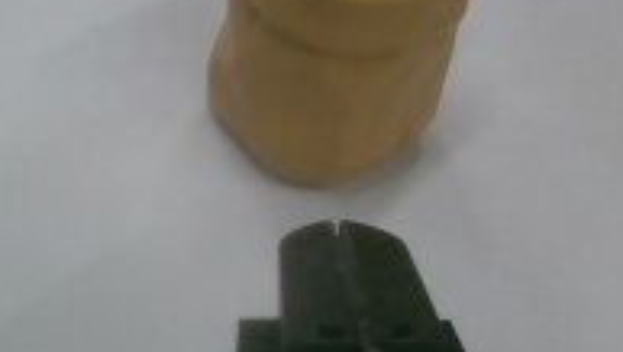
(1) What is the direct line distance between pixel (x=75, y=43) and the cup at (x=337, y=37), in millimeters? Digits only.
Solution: 122
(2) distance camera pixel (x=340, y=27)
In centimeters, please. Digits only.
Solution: 19.7
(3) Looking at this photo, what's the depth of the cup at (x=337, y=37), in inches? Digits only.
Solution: 7.8
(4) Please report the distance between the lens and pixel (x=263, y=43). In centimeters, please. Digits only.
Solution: 21.0
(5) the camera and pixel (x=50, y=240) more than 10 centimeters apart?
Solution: yes
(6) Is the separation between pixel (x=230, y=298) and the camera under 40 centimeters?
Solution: yes
